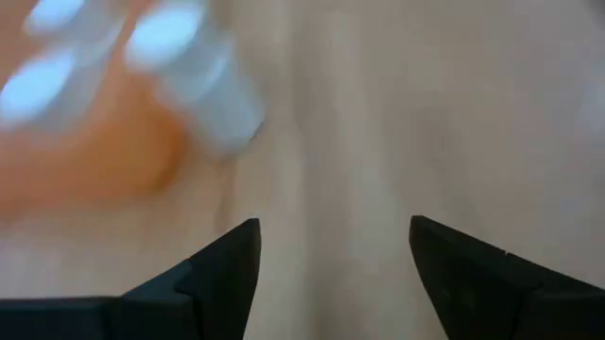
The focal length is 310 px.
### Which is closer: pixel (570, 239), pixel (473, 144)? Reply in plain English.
The closer one is pixel (570, 239).

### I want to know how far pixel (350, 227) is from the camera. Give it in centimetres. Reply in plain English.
It's 14.8 cm away.

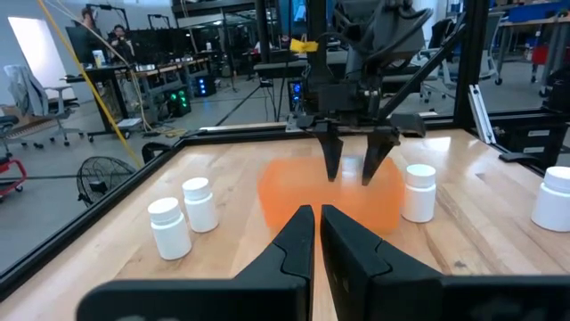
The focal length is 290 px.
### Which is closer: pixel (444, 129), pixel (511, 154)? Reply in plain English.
The closer one is pixel (511, 154).

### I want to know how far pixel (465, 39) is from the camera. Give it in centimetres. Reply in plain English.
It's 63.5 cm away.

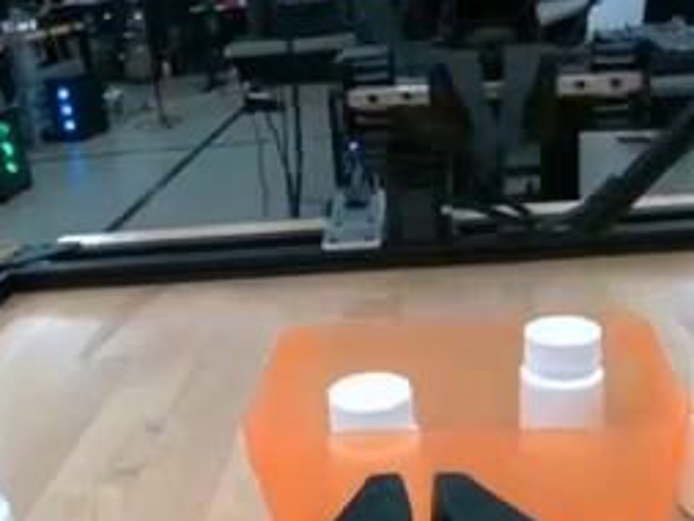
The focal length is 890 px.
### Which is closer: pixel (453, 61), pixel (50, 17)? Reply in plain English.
The closer one is pixel (453, 61).

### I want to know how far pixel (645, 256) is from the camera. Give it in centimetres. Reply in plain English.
It's 73.0 cm away.

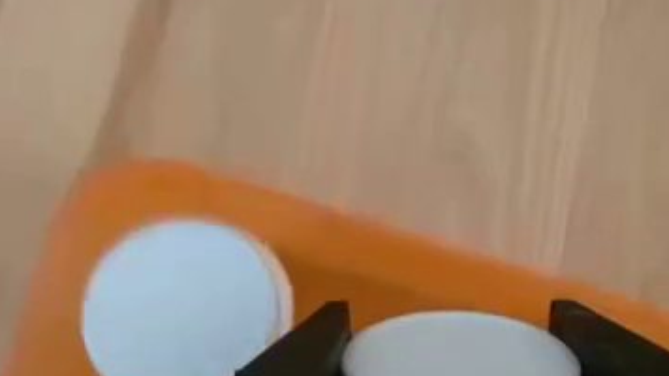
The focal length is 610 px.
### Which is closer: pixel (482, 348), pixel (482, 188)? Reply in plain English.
The closer one is pixel (482, 348).

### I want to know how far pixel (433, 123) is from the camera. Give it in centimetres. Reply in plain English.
It's 19.6 cm away.

